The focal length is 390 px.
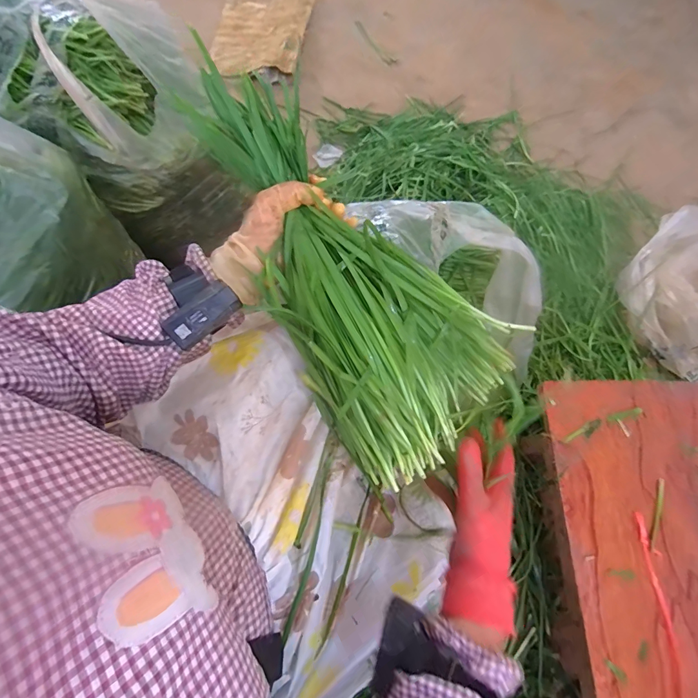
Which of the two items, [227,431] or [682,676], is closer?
[227,431]

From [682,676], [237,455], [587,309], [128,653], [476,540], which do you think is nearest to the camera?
[128,653]

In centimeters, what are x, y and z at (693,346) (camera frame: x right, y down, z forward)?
(83.5, -0.5, 94.7)

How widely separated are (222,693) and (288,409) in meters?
0.247

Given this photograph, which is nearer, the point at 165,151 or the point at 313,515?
the point at 313,515

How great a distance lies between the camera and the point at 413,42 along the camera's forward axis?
1.377 meters

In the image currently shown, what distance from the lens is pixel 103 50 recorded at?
25.22 inches

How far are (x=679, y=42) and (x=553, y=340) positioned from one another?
1408 mm

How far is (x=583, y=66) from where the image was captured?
142.5 centimetres

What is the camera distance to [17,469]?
0.647 feet

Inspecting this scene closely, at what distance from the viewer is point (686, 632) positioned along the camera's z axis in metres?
0.493

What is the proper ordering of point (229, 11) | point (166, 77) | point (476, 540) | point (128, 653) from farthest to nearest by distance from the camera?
1. point (229, 11)
2. point (166, 77)
3. point (476, 540)
4. point (128, 653)

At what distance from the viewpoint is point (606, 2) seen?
1.488m

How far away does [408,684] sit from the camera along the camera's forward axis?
305 millimetres

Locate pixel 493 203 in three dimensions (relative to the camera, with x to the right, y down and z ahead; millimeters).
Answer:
(388, -390, 1046)

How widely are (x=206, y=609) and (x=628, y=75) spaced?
2016 millimetres

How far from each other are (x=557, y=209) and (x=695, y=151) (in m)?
0.852

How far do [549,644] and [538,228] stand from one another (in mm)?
885

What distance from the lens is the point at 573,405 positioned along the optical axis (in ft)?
1.864

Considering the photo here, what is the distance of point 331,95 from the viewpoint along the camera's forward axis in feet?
4.287

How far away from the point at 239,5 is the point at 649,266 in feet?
5.094

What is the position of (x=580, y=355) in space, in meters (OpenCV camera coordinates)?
(0.578, 0.015, 0.974)

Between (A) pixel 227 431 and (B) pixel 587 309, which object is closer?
(A) pixel 227 431
